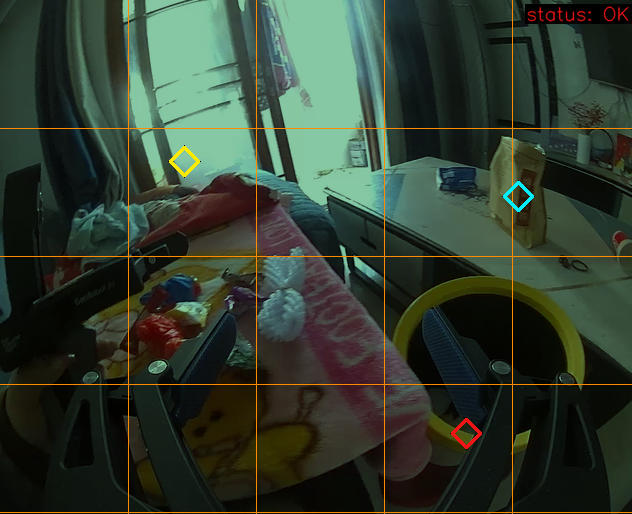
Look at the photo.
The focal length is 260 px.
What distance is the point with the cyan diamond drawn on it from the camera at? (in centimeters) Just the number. 47.4
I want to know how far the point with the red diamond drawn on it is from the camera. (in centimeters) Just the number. 18.2
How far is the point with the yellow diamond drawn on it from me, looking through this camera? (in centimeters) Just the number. 149.5
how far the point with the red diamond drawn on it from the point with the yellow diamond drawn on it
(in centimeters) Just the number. 183.8
